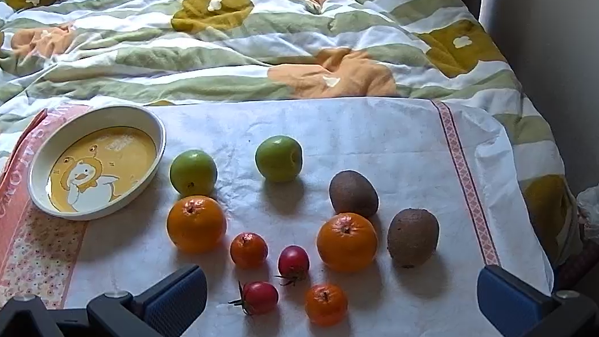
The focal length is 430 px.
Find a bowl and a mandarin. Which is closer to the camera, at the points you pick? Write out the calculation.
Bowl: at (42, 160), depth: about 47.2 cm
Mandarin: at (325, 305), depth: about 35.8 cm
Depths: 35.8 < 47.2
Answer: mandarin
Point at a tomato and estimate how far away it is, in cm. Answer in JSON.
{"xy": [260, 298], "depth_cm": 36.6}
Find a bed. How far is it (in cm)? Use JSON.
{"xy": [219, 46], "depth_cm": 101.0}
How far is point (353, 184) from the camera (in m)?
0.447
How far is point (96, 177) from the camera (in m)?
0.481
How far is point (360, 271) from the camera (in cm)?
41.3
